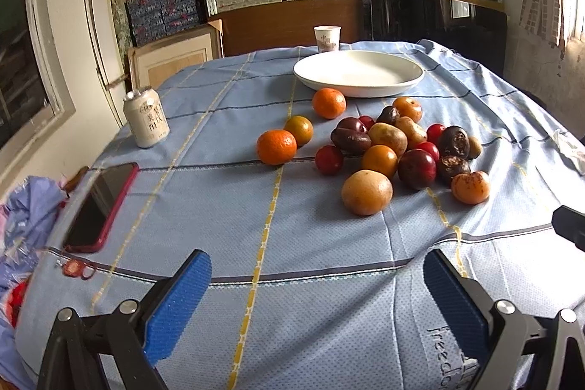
Is the gripper opening of 3 centimetres wide enough to fit around the orange at [277, 146]? Answer yes or no.

no

To reach the phone in this image, which way should the white plate at [361, 73] go vertically?

down

Is a finger opening of 2 centimetres too small for the speckled fruit at [366, 190]? Answer yes or no.

yes

The speckled fruit at [366, 190] is the goal; which way does the white plate at [361, 73] move relative to the camera: farther or closer?

closer

When the white plate at [361, 73] is moved to the phone, does it go right or left in the photo?

left

If the white plate at [361, 73] were slid to the orange at [277, 146], which way would it move in the image, down or up?

down

Starting from the speckled fruit at [366, 190], which way in the image do you go to reach the white plate at [361, 73]: up or down?

up

If the robot picked up the phone and set it down at the white plate at [361, 73], would the object move farther from the camera or closer to the camera?

farther

